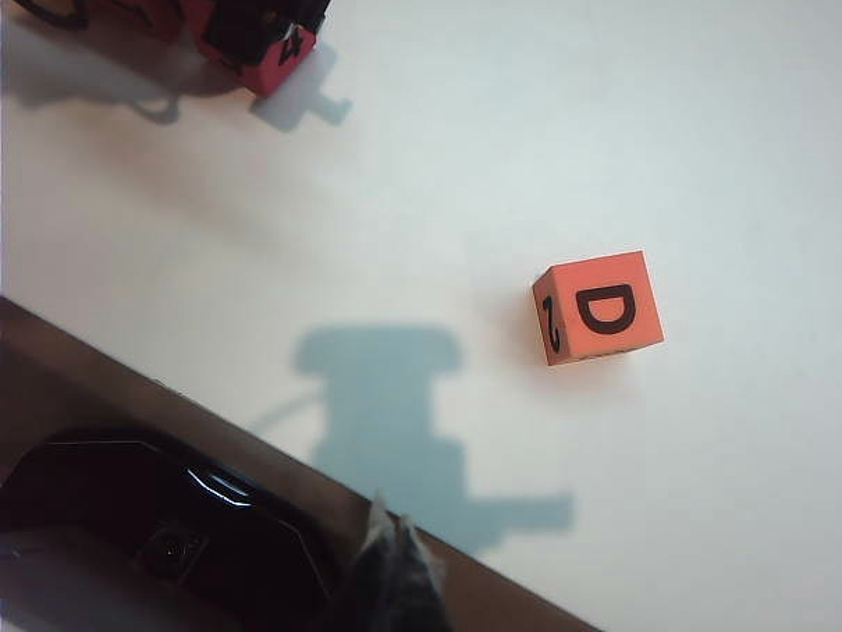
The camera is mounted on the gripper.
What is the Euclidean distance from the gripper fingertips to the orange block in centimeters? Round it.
Estimated at 25 cm.

